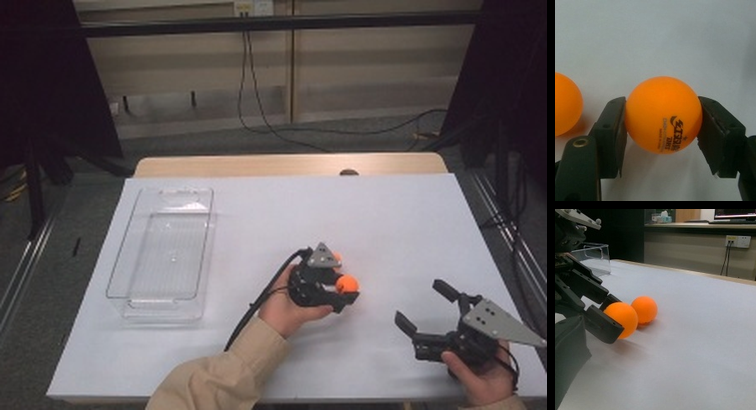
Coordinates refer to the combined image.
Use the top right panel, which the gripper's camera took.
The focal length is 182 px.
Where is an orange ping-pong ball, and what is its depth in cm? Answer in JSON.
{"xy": [663, 114], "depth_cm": 6.9}
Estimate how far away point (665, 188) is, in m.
0.115
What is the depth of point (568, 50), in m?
0.167
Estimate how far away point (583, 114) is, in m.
0.134
